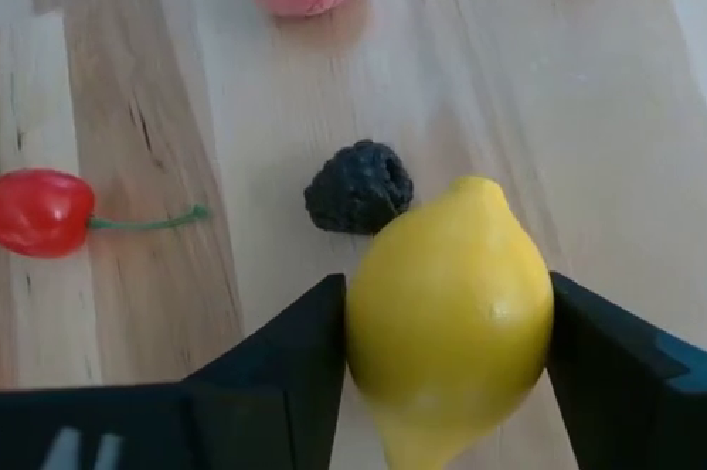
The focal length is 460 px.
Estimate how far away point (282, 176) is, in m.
0.129
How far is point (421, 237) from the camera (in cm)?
8.9
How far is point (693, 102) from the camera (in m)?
0.119
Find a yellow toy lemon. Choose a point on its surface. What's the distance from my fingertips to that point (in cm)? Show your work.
Where the fingertips would meet: at (448, 293), depth ~ 10.9 cm
Yellow toy lemon: at (449, 292), depth ~ 8.3 cm
Ahead = object depth - fingertip depth = 8.3 - 10.9 = -2.6 cm
Right of the fingertips ~ -0.2 cm
Down from the fingertips ~ -0.5 cm
Straight-line distance = sqrt(ahead**2 + right**2 + down**2) = sqrt((-2.6)**2 + (-0.2)**2 + (-0.5)**2) = 2.7 cm
